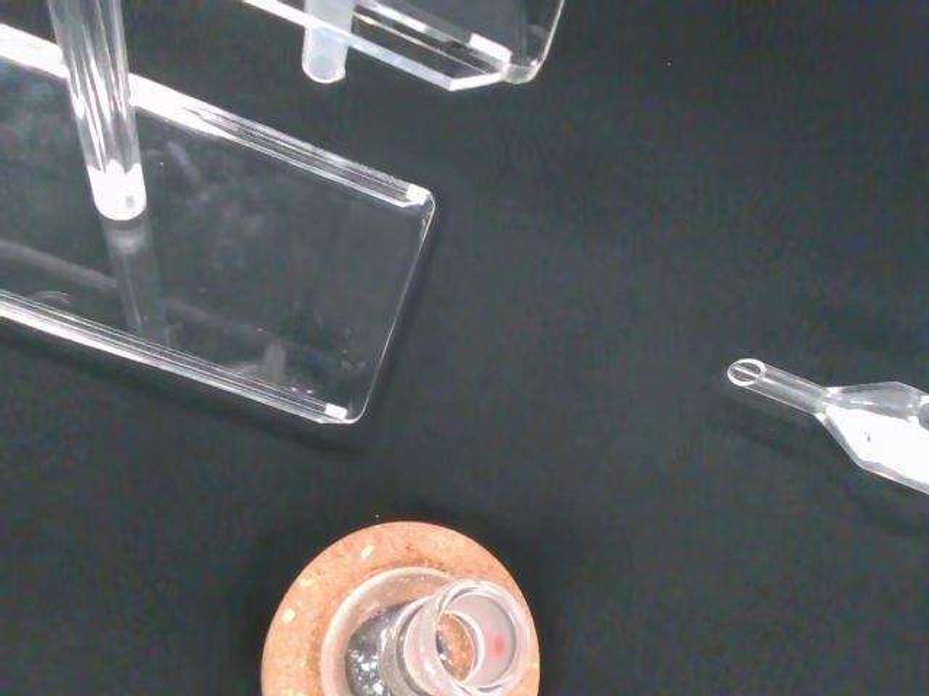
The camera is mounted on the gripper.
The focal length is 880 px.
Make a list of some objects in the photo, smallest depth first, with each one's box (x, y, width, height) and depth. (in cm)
1. clear plastic tray: [242, 0, 321, 90]; 14.2 cm
2. clear glass vessel: [321, 568, 210, 128]; 20.6 cm
3. clear glass vessel: [48, 0, 99, 220]; 21.4 cm
4. round cork ring: [261, 522, 279, 174]; 24.4 cm
5. clear plastic tray: [0, 25, 434, 398]; 30.6 cm
6. clear glass flask: [727, 360, 202, 134]; 34.1 cm

